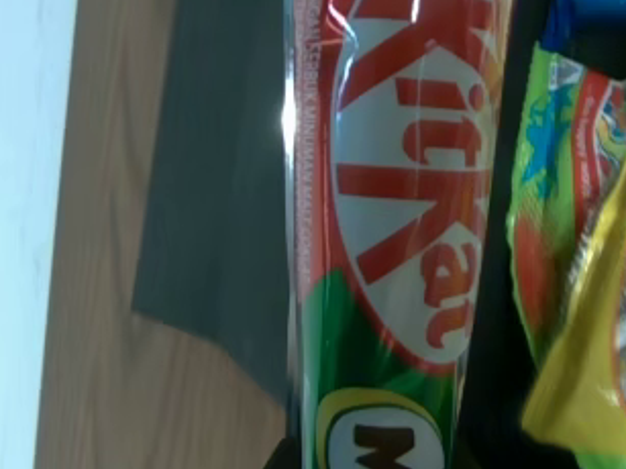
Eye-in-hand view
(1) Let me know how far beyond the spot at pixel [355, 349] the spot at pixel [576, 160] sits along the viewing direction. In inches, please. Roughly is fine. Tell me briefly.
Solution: Around 6 in, I think.
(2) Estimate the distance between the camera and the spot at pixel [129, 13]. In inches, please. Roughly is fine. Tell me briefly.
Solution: Somewhere near 17 in.
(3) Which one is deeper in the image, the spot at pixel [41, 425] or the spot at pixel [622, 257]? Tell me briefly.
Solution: The spot at pixel [41, 425].
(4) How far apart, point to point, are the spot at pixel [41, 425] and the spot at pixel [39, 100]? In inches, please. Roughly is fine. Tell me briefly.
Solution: Approximately 9 in.
